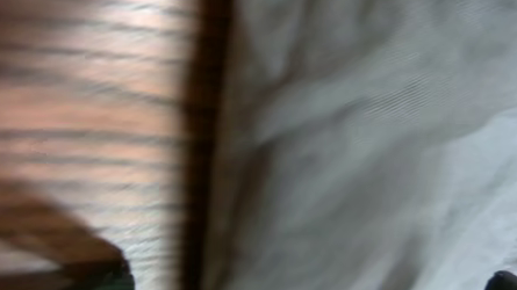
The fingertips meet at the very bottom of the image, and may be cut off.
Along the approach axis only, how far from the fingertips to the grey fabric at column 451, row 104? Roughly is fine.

I'd say 6 centimetres.

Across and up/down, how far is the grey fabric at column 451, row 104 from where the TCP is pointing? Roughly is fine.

That's 5 centimetres right and 3 centimetres up.

